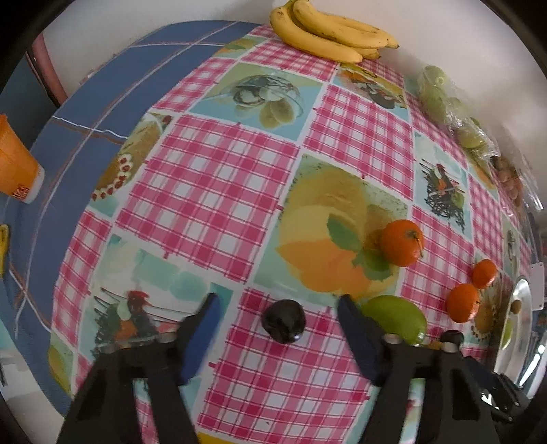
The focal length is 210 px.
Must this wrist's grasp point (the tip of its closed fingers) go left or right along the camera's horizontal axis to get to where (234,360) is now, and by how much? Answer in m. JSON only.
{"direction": "left", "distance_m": 0.028}

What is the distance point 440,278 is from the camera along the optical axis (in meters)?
0.16

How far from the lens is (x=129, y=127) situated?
15.6cm

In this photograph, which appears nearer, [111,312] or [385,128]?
[111,312]

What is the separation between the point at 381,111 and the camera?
0.659 feet

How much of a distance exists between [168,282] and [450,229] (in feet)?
0.90

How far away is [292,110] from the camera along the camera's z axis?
18.0 cm

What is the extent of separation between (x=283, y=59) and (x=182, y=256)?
0.28 m

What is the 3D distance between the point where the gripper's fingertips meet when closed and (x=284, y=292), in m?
0.01

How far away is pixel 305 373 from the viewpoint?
0.13 meters

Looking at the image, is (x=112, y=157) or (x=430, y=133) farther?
(x=430, y=133)

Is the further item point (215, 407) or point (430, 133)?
point (430, 133)

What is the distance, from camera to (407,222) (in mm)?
135

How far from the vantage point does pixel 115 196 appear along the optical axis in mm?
138

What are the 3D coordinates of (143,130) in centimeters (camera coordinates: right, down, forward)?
(-13.2, -10.8, 15.6)

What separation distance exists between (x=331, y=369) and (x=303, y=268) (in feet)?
0.26

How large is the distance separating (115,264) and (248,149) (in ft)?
0.47

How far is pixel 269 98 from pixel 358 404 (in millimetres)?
295

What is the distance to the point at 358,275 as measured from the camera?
14.9cm

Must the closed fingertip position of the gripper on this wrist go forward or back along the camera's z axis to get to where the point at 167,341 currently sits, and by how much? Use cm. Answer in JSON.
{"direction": "back", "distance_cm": 6.3}

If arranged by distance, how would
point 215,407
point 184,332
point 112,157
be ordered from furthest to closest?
point 112,157, point 215,407, point 184,332

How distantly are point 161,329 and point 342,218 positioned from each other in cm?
15.7

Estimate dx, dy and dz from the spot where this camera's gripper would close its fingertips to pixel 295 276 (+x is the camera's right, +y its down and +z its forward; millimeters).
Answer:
(13, -10, 12)

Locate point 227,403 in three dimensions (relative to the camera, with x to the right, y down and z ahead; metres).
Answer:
(-0.035, 0.115, 0.113)

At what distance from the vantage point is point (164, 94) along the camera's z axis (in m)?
0.17

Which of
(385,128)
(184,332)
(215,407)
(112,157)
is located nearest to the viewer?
(184,332)

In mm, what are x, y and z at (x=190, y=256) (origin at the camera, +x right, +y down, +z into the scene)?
(-59, 11, 136)
